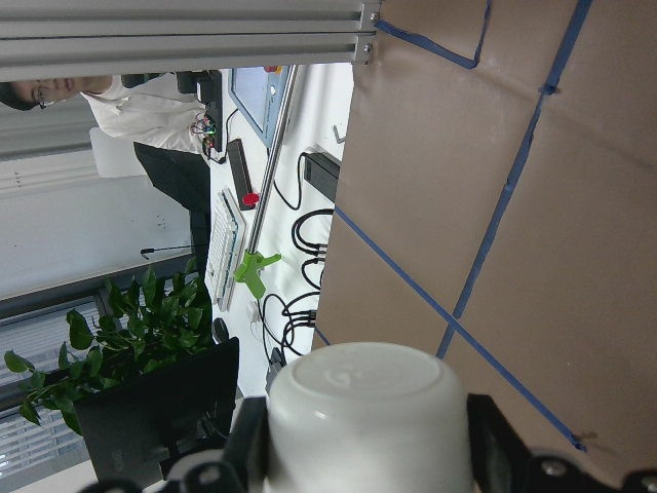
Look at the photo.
Between pixel (399, 338) and pixel (127, 399), the one more in the foreground is pixel (399, 338).
The z-distance from the camera to pixel (238, 159) is 108.6 centimetres.
Between pixel (120, 413) and pixel (597, 348), the one that lies farther from the camera is pixel (120, 413).
